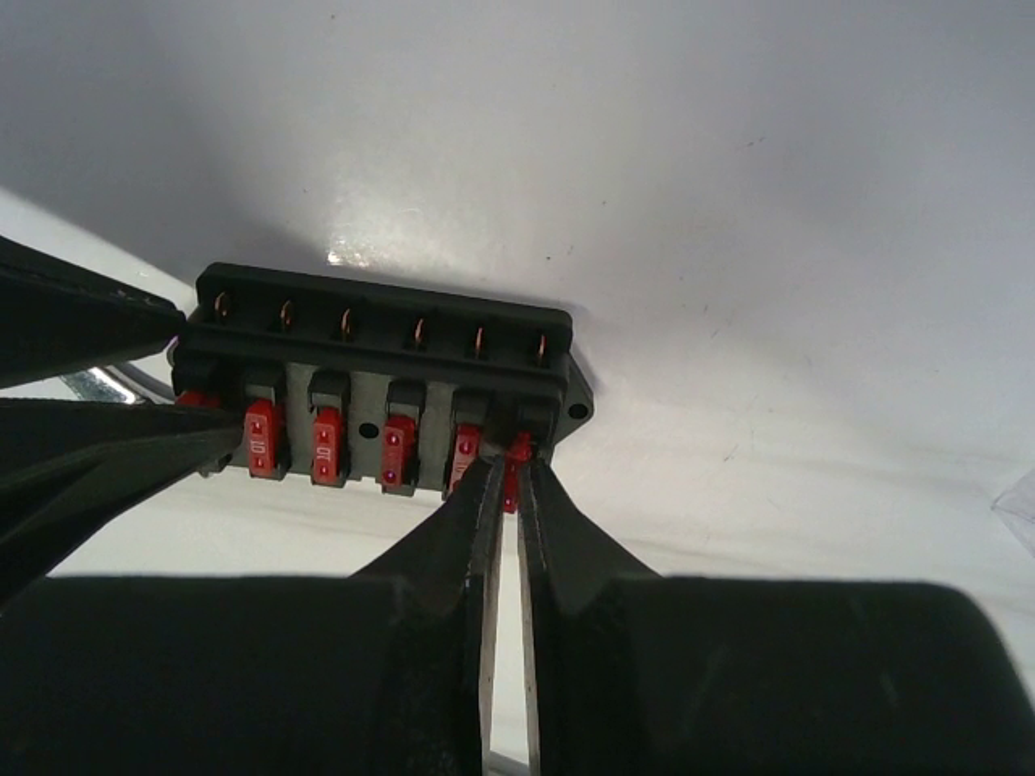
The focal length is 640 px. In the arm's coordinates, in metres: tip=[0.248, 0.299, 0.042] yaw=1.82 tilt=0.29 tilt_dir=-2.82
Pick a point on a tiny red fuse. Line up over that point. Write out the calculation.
Tiny red fuse: at (264, 421)
Spot straight below the gripper: (505, 386)
Error right in the picture: about -0.052 m
Error up in the picture: about 0.013 m, after correcting for the viewing angle (in raw pixels, the point is below the landing spot)
Picture right, in the arm's axes = (cos(yaw), sin(yaw)) = (cos(1.82), sin(1.82)) = (-0.247, 0.969)
Picture up, in the arm's axes = (-sin(yaw), cos(yaw)) = (-0.969, -0.247)
Move = error right * picture right + error up * picture up = -0.052 * (-0.247, 0.969) + 0.013 * (-0.969, -0.247) = (0.000, -0.054) m
Goal = tip + move = (0.248, 0.299) + (0.000, -0.054) = (0.248, 0.245) m
Length of the move = sqrt(0.000^2 + (-0.054)^2) = 0.054 m
Lined up already (within 0.02 m)? 0.054 >= 0.02, so no
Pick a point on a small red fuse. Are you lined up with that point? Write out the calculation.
Small red fuse: at (400, 429)
Spot straight below the gripper: (505, 386)
Error right in the picture: about -0.022 m
Error up in the picture: about 0.011 m, after correcting for the viewing angle (in raw pixels, the point is below the landing spot)
Picture right, in the arm's axes = (cos(yaw), sin(yaw)) = (cos(1.82), sin(1.82)) = (-0.247, 0.969)
Picture up, in the arm's axes = (-sin(yaw), cos(yaw)) = (-0.969, -0.247)
Move = error right * picture right + error up * picture up = -0.022 * (-0.247, 0.969) + 0.011 * (-0.969, -0.247) = (-0.005, -0.024) m
Goal = tip + move = (0.248, 0.299) + (-0.005, -0.024) = (0.243, 0.275) m
Length of the move = sqrt((-0.005)^2 + (-0.024)^2) = 0.025 m
Lined up (within 0.02 m)? 0.025 >= 0.02, so no
